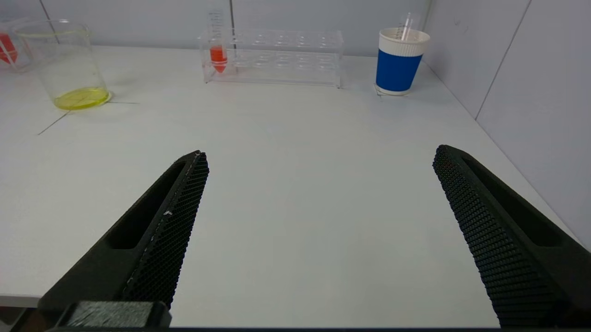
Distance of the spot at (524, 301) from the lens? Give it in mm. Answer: 72 mm
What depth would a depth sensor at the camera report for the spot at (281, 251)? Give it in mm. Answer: 255 mm
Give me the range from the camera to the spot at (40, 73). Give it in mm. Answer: 395 mm
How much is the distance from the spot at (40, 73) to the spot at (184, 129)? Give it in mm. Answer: 205 mm
